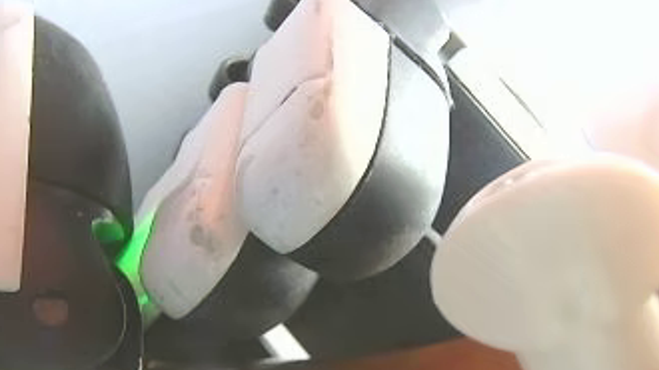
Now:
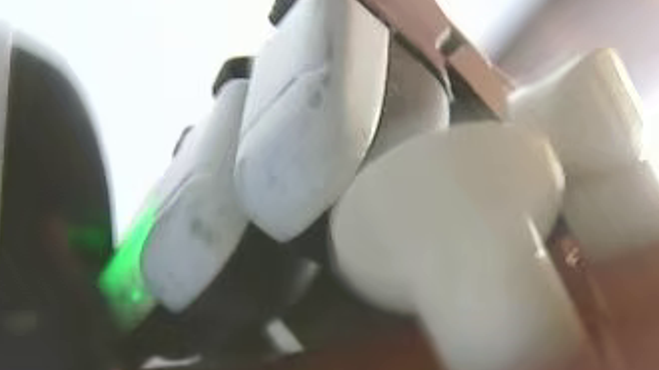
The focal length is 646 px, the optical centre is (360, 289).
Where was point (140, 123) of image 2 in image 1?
out of view
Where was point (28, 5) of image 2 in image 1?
out of view
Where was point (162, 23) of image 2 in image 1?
out of view
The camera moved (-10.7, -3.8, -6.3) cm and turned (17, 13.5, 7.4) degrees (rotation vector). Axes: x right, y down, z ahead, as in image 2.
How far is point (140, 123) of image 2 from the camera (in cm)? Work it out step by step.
In image 1: out of view, so can't triangulate
Estimated depth: about 23.4 cm
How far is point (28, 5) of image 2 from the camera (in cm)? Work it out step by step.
In image 1: out of view, so can't triangulate
Estimated depth: about 16.3 cm
